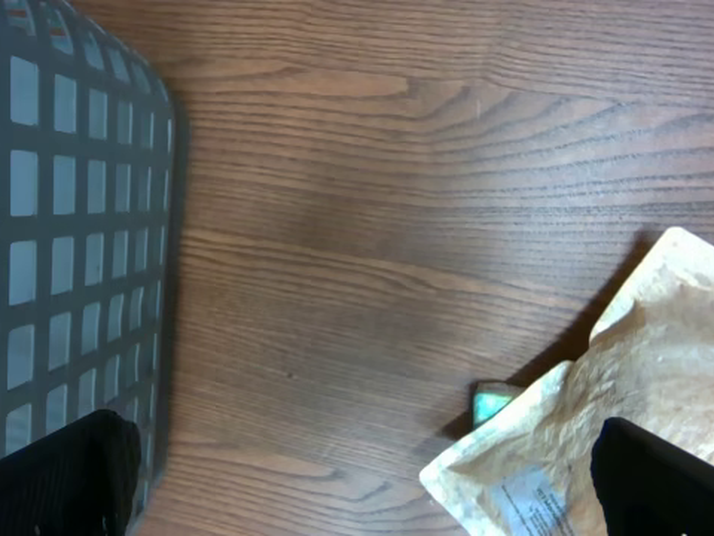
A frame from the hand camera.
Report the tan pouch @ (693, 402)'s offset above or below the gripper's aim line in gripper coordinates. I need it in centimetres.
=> 8.4 cm down
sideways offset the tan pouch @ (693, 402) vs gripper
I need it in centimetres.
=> 15.8 cm right
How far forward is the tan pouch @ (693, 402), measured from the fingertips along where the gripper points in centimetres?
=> 10.5 cm
